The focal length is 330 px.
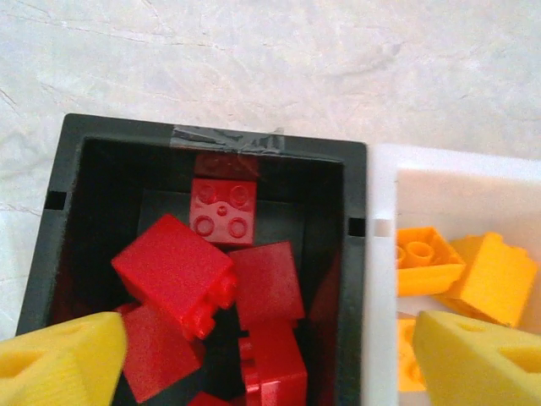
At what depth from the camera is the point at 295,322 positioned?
16.3 centimetres

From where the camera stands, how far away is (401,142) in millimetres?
221

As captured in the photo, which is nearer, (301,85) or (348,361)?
(348,361)

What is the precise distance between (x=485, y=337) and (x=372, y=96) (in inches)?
7.35

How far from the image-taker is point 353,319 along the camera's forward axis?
0.392 feet

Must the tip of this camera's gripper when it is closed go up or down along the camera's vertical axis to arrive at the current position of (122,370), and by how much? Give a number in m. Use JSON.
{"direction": "down", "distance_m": 0.048}

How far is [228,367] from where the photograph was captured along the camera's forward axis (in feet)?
0.60

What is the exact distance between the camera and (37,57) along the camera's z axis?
21.6 centimetres

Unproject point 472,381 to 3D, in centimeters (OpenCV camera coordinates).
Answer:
(4.3, 3.7, 6.9)

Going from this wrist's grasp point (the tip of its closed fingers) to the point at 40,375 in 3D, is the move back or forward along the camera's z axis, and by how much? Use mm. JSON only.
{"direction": "back", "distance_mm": 32}

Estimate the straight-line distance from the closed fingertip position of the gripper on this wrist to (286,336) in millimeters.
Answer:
64

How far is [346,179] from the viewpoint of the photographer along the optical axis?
129mm

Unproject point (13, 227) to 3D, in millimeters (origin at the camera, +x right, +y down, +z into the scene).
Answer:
(-148, 14, 193)

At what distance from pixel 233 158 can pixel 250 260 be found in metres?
0.05

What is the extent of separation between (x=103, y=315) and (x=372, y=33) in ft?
0.81

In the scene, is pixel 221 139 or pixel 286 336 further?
pixel 286 336

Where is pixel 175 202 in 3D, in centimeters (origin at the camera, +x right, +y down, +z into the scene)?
(-5.3, -0.1, 19.6)

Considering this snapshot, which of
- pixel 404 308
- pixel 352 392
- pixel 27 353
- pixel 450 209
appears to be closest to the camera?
pixel 27 353

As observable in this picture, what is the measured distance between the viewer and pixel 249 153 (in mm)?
130

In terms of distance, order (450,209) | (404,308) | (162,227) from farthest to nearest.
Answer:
(404,308)
(450,209)
(162,227)

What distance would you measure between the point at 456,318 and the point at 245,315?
9.7 cm

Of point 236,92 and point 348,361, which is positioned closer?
point 348,361

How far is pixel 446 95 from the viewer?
0.756 ft

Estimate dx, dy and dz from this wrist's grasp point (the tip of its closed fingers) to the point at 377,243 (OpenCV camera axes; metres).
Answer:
(0.041, -0.020, 0.032)

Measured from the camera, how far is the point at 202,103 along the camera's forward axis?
21.7cm

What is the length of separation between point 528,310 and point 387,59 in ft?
0.59

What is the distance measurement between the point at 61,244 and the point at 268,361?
0.307ft
